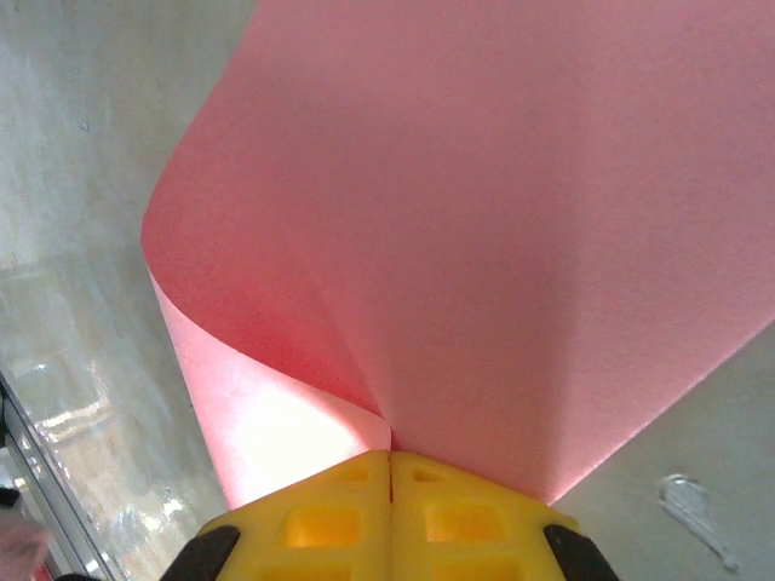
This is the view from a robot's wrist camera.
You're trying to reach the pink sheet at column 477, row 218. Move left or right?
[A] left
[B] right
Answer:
[B] right
